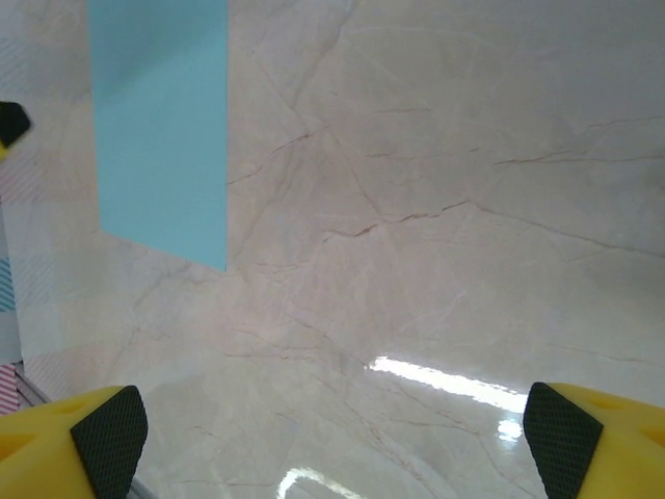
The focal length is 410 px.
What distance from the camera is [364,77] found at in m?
0.165

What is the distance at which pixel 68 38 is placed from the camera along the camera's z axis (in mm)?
361

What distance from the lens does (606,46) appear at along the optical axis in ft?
0.369

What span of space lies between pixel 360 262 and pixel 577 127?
9.3cm

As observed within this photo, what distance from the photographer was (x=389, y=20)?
155mm

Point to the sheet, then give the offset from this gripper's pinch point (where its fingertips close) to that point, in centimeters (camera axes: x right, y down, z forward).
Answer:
[161,125], offset (-11.3, -12.0, 18.0)

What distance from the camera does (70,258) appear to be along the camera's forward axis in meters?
0.427

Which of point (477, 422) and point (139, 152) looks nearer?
point (477, 422)

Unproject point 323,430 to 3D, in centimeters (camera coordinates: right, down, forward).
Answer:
(-0.2, 9.1, 20.5)

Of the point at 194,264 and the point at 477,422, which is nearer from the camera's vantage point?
the point at 477,422

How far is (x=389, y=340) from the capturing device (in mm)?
173

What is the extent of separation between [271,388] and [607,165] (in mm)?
188

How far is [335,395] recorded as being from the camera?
19.7 cm

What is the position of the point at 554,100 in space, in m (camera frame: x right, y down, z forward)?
(0.069, -0.045, 0.122)

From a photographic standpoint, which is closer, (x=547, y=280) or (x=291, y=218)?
(x=547, y=280)

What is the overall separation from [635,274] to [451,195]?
60 millimetres

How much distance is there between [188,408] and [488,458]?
0.721 feet

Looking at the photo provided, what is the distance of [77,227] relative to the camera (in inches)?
15.83
